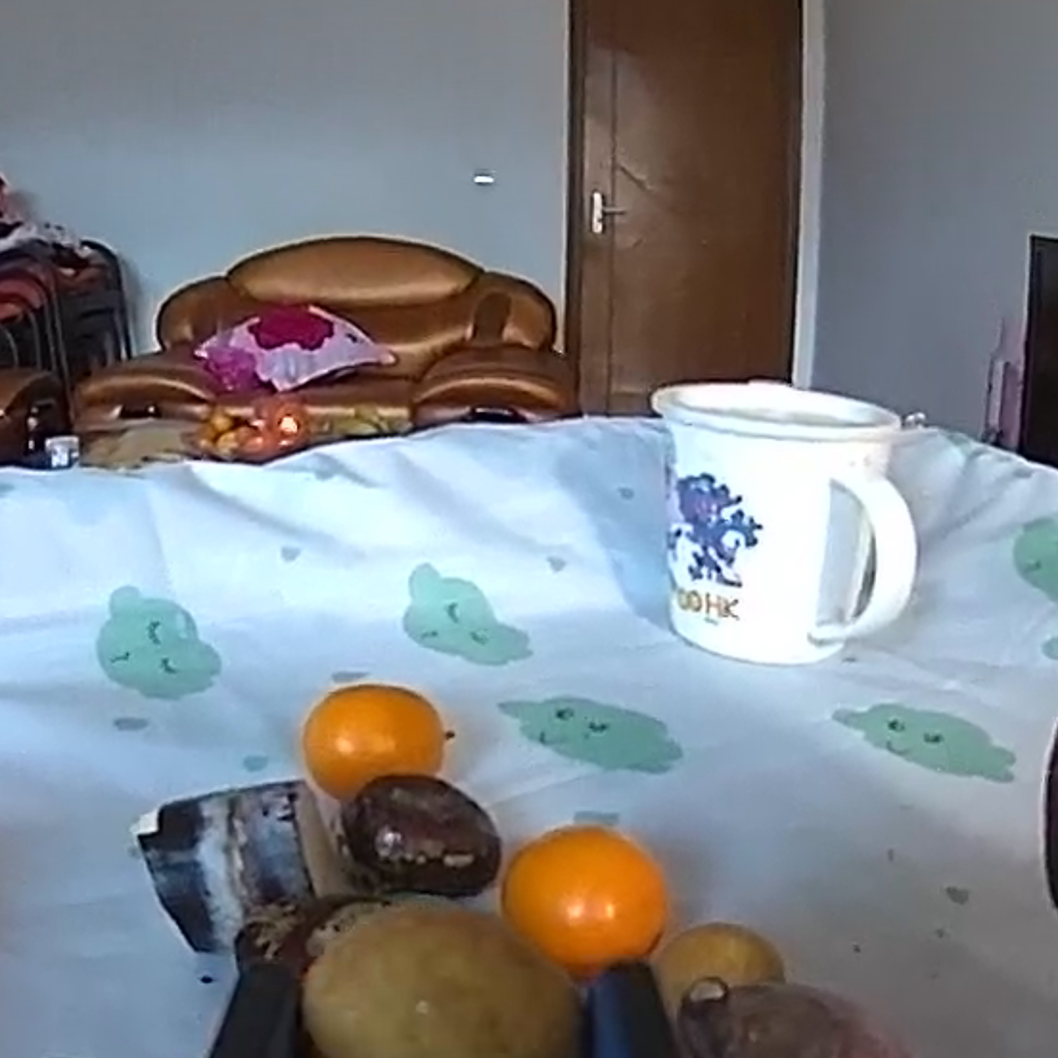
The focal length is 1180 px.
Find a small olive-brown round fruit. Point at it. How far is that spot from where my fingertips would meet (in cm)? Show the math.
Where the fingertips would meet: pixel (442, 1007), depth ≈ 13.1 cm
Small olive-brown round fruit: pixel (439, 1030), depth ≈ 10.5 cm
Forward = object depth − fingertip depth = 10.5 − 13.1 = -2.6 cm
Right of the fingertips ≈ 0.0 cm
Down from the fingertips ≈ -0.4 cm
Distance = √(forward² + right² + down²) = √((-2.6)² + 0.0² + (-0.4)²) = 2.6 cm
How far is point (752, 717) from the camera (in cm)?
39.1
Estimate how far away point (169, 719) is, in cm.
38.2
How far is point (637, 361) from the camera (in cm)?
427.6
